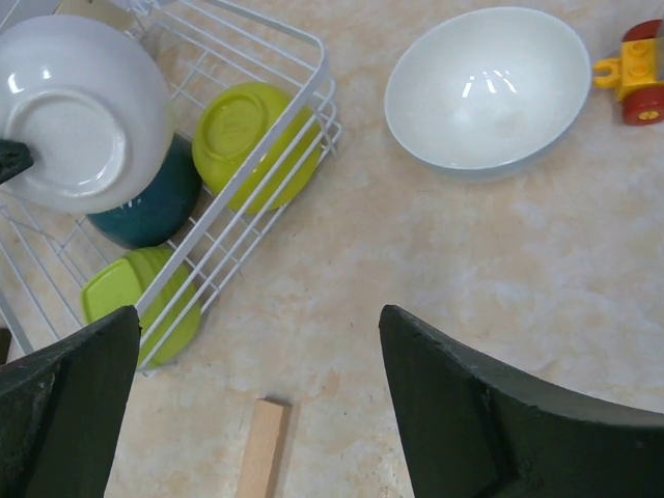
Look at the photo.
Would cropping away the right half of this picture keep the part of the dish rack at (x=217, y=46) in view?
Yes.
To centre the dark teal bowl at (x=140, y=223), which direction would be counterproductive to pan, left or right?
Right.
